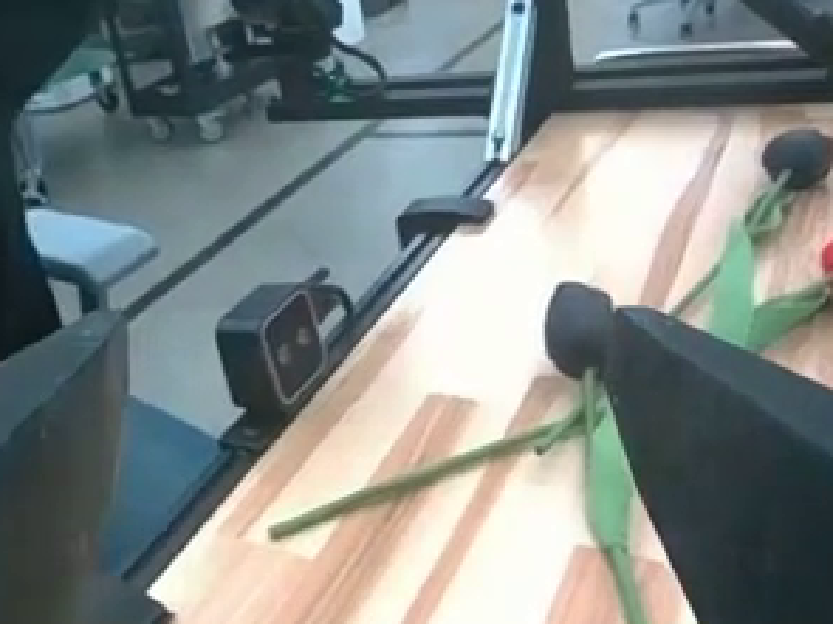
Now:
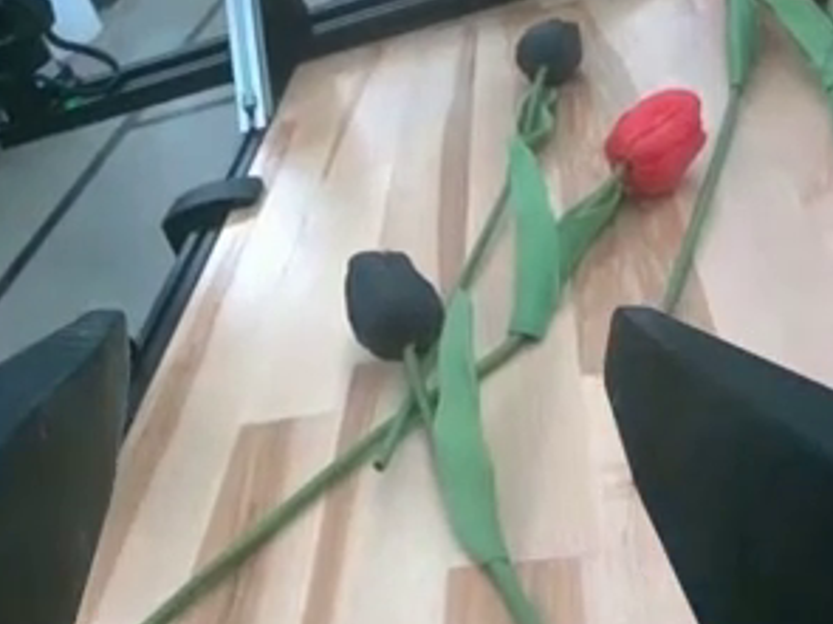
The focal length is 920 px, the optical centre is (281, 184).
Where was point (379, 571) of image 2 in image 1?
[518, 528]
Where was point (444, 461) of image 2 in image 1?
[594, 465]
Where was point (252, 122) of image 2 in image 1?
[497, 154]
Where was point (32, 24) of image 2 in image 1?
[317, 20]
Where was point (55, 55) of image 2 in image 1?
[333, 52]
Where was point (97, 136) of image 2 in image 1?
[337, 134]
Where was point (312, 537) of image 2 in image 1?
[469, 488]
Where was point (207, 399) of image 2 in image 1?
[406, 364]
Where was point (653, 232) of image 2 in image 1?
out of view
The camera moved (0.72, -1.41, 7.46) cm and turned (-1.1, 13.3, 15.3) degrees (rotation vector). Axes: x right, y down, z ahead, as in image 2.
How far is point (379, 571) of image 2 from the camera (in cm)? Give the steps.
In image 1: (518, 528)
Lens distortion: small
With the camera's turn undone = (518, 528) rotated by (1.1, -13.3, -15.3) degrees = (376, 451)
Disparity in y = 451 - 571 = -120 px
Pixels from centre = 451 - 184 = 267 px
Depth = (focal length * move down - pixels from centre * move ahead) / disparity = (920 * (-1.41) - 267 * 7.46) / (-120) = (-1297.2 - 1991.82) / (-120) = -3289.02 / (-120) = 27.4 cm
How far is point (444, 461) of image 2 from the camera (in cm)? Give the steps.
In image 1: (594, 465)
Lens distortion: small
With the camera's turn undone = (594, 465) rotated by (1.1, -13.3, -15.3) degrees = (427, 371)
Disparity in y = 371 - 461 = -90 px
Pixels from centre = 371 - 184 = 187 px
Depth = (focal length * move down - pixels from centre * move ahead) / disparity = (920 * (-1.41) - 187 * 7.46) / (-90) = (-1297.2 - 1395.02) / (-90) = -2692.22 / (-90) = 29.9 cm
